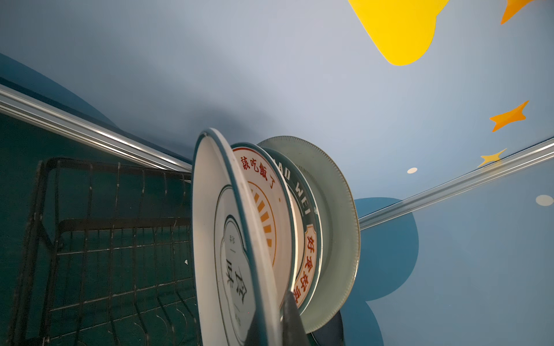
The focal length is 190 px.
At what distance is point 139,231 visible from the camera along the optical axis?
16.12 inches

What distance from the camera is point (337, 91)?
34.7 cm

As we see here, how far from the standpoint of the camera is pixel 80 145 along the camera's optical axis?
15.92 inches

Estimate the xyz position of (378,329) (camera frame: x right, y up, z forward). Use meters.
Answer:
(0.361, -0.443, 0.659)

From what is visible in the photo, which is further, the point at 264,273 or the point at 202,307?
the point at 202,307

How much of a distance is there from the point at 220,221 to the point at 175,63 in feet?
0.892

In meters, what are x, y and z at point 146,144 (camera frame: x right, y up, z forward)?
(-0.287, 0.098, 0.441)

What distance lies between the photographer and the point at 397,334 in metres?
0.617

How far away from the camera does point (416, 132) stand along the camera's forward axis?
0.431m

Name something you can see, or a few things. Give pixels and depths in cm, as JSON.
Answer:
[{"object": "white teal-edged plate", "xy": [210, 239], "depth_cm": 19.4}]

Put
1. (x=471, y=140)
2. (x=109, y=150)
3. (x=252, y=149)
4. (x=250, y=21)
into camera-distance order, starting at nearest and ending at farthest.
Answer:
(x=252, y=149), (x=250, y=21), (x=109, y=150), (x=471, y=140)

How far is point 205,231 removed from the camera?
198 mm

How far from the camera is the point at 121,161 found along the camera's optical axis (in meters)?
0.426

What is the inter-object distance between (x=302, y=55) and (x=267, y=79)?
6.4 cm

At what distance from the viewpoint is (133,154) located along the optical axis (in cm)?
40.6

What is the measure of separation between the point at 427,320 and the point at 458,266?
0.175 meters

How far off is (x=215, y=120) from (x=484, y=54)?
1.502ft

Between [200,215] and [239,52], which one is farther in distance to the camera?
[239,52]
